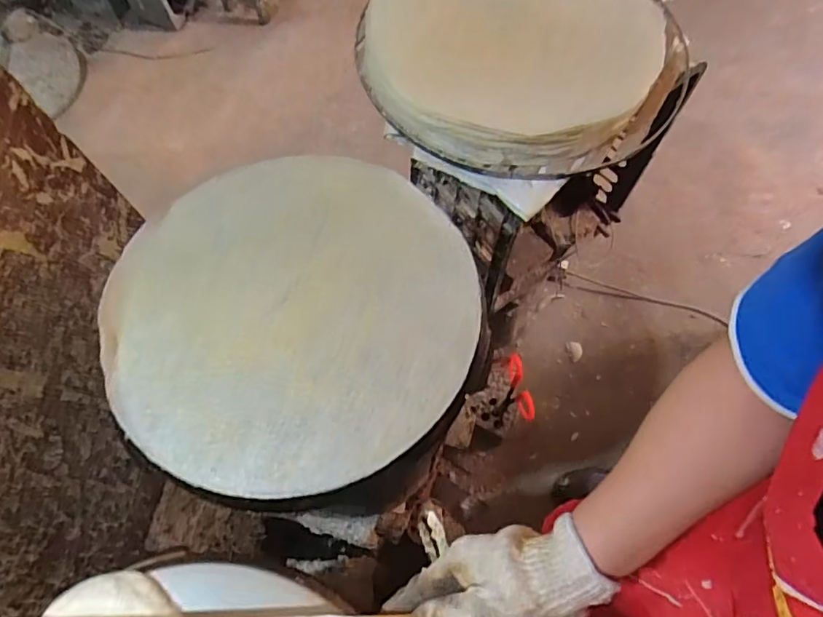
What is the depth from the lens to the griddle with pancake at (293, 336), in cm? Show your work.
Edge pixels: (98, 338), (487, 338)
Actual size across the view ≈ 40.2 cm
Size in the image = 487 - 98 = 389 px
Focal length ≈ 550 px
Depth = focal length · actual size / size in the image = 550 · 40.2 / 389 = 56.8 cm
